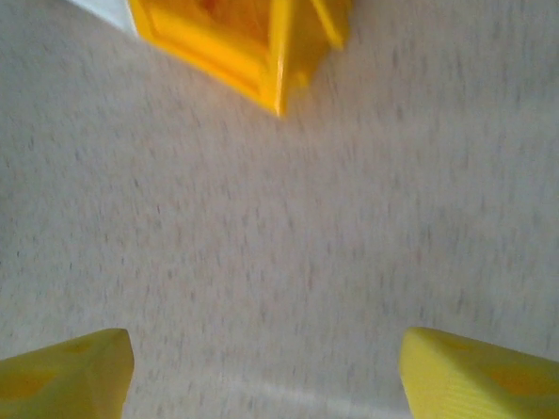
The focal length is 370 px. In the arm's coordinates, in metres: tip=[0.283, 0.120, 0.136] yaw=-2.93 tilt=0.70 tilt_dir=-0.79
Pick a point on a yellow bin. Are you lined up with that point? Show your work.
Yellow bin: pixel (239, 27)
Spot straight below the gripper: (356, 293)
Gap right in the picture ≈ -0.053 m
Gap up in the picture ≈ 0.153 m
Picture right, in the arm's axes = (cos(yaw), sin(yaw)) = (cos(-2.93), sin(-2.93)) = (-0.978, -0.210)
Picture up, in the arm's axes = (-sin(yaw), cos(yaw)) = (0.210, -0.978)
Move = gap right · picture right + gap up · picture up = -0.053 · (-0.978, -0.210) + 0.153 · (0.210, -0.978) = (0.084, -0.139) m
New position = tip + move = (0.283, 0.120) + (0.084, -0.139) = (0.367, -0.019) m
Distance to move = √(0.084² + (-0.139)²) = 0.162 m
Lined up (within 0.02 m)? 0.162 ≥ 0.02, so no
